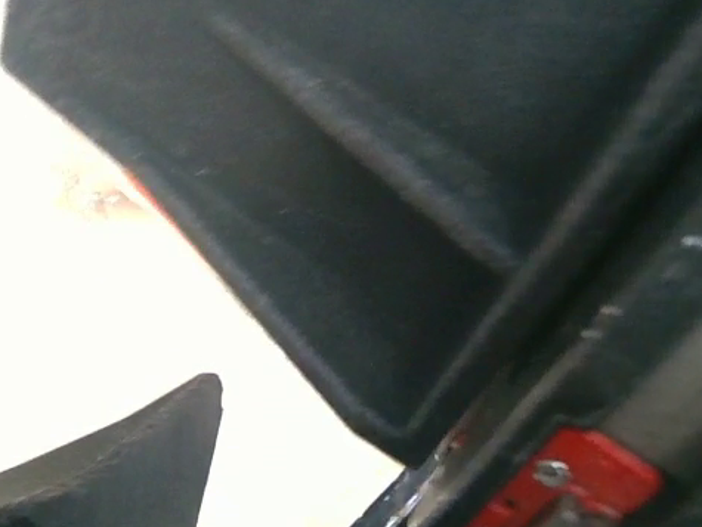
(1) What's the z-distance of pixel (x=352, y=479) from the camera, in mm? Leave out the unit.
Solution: 368
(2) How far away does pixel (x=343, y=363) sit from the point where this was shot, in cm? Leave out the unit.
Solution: 6.0
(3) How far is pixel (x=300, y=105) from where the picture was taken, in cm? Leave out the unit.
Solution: 6.3
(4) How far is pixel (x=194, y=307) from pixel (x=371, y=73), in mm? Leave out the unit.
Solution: 274
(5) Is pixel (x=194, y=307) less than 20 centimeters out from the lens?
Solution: No
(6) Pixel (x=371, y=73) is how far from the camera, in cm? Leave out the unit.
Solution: 6.0
